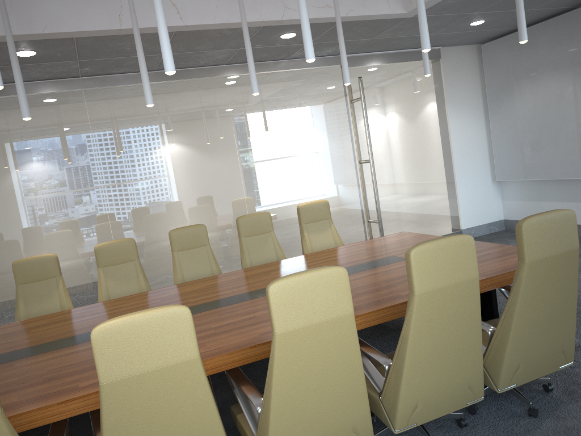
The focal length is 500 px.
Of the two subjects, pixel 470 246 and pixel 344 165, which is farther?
pixel 344 165

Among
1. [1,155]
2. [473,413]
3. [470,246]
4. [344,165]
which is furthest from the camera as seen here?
[344,165]

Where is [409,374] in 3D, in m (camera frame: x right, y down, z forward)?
(0.68, 0.89, 2.86)

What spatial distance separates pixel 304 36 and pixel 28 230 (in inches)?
197

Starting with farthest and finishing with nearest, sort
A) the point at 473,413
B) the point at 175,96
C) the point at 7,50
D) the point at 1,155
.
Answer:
the point at 175,96 → the point at 1,155 → the point at 7,50 → the point at 473,413

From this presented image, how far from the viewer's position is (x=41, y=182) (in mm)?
6730

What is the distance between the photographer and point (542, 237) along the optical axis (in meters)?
3.00

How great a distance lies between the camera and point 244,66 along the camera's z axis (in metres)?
7.62

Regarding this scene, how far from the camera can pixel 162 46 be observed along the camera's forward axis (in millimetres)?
3206

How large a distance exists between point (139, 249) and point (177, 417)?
5.18 metres

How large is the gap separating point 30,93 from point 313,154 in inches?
162

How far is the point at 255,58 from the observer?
7.41 m

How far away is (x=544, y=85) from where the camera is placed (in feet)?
26.2

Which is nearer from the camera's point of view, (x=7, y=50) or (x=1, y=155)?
(x=7, y=50)

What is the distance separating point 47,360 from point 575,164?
25.1 ft

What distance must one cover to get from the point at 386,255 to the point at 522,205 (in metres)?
5.40

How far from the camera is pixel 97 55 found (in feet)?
19.3

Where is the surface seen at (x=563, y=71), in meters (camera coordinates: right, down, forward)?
(4.15, -2.23, 7.64)

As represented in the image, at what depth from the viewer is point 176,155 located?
735 centimetres

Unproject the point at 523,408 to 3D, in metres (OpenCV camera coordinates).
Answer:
(1.63, 1.33, 3.52)

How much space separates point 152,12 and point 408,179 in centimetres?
529

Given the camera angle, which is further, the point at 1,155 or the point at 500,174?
the point at 500,174

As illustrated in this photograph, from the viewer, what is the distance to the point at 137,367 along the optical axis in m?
2.19
